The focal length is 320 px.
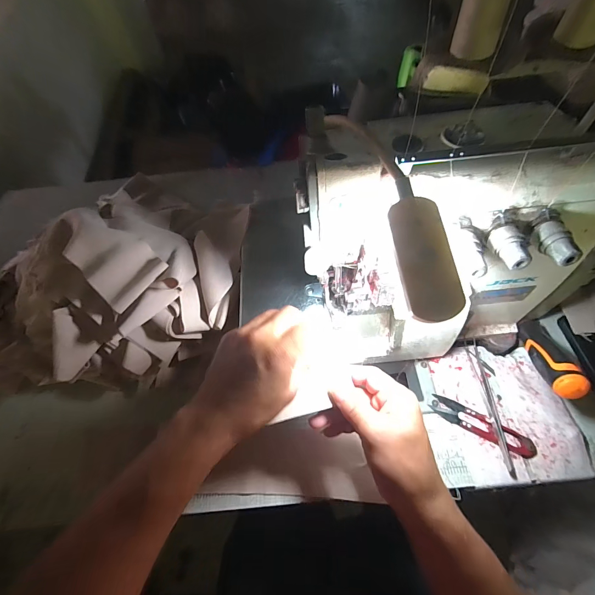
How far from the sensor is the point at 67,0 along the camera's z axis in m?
1.531

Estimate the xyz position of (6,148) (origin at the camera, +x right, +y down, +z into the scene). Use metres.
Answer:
(-0.871, -0.446, 0.967)

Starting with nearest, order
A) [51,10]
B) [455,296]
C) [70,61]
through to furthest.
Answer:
[455,296] < [51,10] < [70,61]

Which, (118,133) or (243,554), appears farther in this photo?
(118,133)

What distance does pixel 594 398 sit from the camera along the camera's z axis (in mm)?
352

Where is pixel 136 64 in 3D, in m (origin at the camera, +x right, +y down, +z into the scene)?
(-0.962, -1.392, 1.931)

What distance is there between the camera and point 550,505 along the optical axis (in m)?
0.442

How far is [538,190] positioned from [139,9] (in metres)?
2.438

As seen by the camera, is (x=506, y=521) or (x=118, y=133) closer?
(x=506, y=521)

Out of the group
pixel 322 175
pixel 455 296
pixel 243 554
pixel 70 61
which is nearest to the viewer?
pixel 455 296

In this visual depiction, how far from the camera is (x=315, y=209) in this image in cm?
23.3

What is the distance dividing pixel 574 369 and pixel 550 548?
10.59 inches

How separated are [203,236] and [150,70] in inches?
89.76

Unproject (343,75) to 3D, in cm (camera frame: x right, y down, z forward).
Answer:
(26.4, -126.3, 184.0)

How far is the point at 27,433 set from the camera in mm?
379

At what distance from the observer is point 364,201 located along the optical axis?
0.769 ft

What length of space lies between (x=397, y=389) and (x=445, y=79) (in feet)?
0.880

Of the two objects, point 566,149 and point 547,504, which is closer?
point 566,149

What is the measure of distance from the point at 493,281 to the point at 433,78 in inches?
7.43

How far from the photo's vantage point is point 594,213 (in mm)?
249

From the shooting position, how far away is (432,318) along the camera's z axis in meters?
0.192

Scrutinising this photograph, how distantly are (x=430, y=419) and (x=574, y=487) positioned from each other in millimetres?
268

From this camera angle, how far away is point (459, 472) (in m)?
0.334
